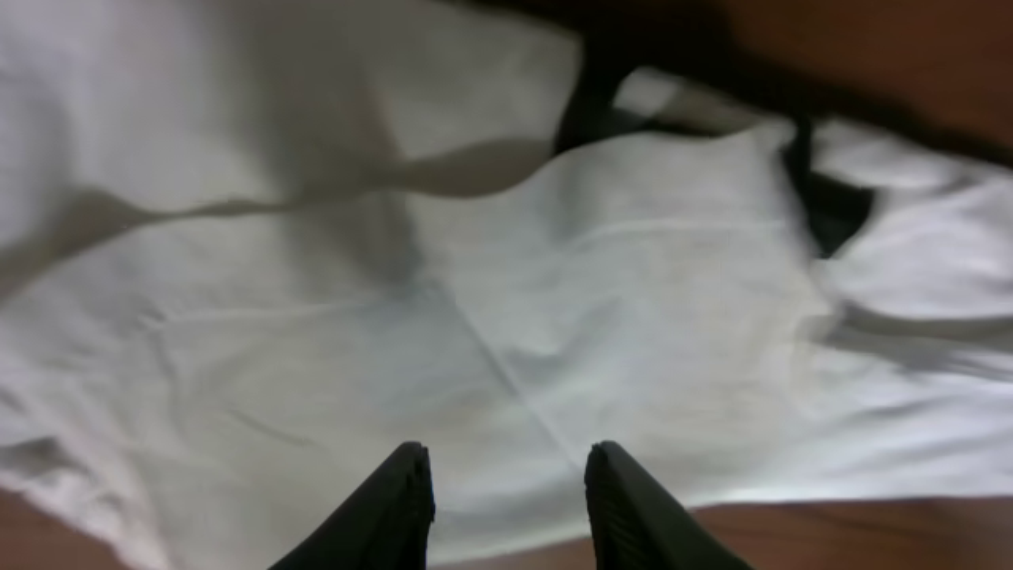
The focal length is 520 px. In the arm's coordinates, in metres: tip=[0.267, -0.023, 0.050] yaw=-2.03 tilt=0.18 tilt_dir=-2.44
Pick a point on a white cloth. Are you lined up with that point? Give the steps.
White cloth: pixel (322, 315)
Going straight down, the gripper lands at: (473, 303)
Offset right in the picture ≈ -0.041 m
Offset up in the picture ≈ -0.003 m
Picture right, in the arm's axes = (cos(yaw), sin(yaw)) = (cos(-2.03), sin(-2.03)) = (-0.443, -0.896)
Picture up, in the arm's axes = (-sin(yaw), cos(yaw)) = (0.896, -0.443)
Move = offset right * picture right + offset up * picture up = -0.041 * (-0.443, -0.896) + (-0.003) * (0.896, -0.443) = (0.015, 0.038) m
Goal = tip + move = (0.267, -0.023) + (0.015, 0.038) = (0.282, 0.015) m
Distance to move = sqrt(0.015^2 + 0.038^2) = 0.041 m
Lined up (within 0.02 m)? 0.041 >= 0.02, so no
